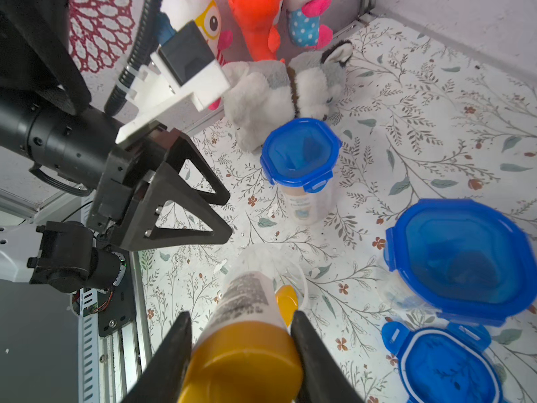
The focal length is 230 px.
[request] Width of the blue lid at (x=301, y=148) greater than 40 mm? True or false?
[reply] True.
